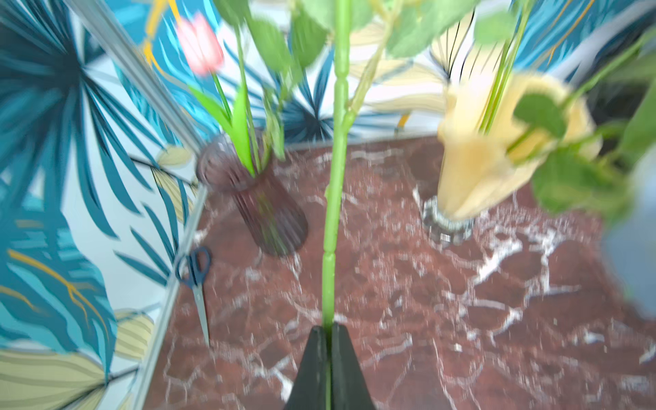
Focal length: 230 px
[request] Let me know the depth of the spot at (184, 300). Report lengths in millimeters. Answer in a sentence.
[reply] The z-distance from the camera to the spot at (184, 300) is 417 mm.
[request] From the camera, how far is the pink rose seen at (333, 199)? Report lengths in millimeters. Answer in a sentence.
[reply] From the lens, the pink rose seen at (333, 199) is about 84 mm away.
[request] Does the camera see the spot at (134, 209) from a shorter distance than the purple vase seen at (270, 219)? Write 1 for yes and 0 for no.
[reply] 0
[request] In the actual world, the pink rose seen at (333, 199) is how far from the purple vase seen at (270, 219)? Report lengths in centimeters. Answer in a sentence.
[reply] The straight-line distance between the pink rose seen at (333, 199) and the purple vase seen at (270, 219) is 28.2 cm.
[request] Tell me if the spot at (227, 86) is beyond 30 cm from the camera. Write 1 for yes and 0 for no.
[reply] 1
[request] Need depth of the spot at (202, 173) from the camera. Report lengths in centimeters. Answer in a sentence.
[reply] The estimated depth of the spot at (202, 173) from the camera is 27.4 cm.
